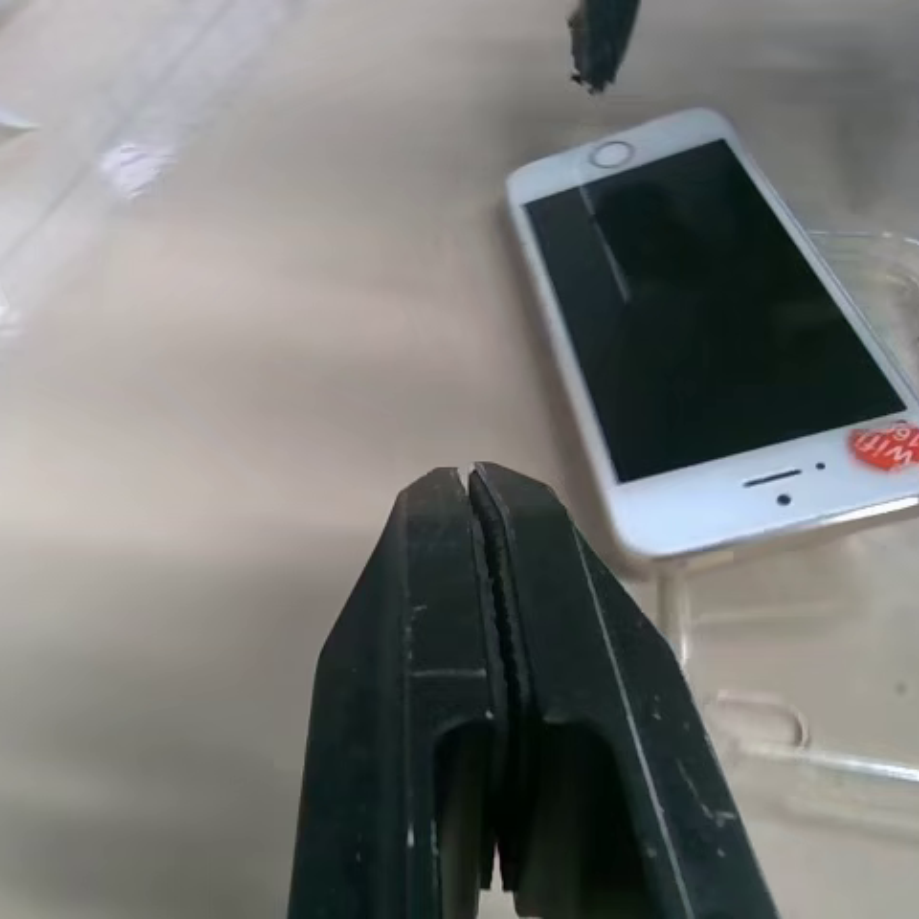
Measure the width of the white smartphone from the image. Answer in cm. 5.8cm
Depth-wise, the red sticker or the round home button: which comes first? the red sticker
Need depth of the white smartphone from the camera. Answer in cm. 13.5cm
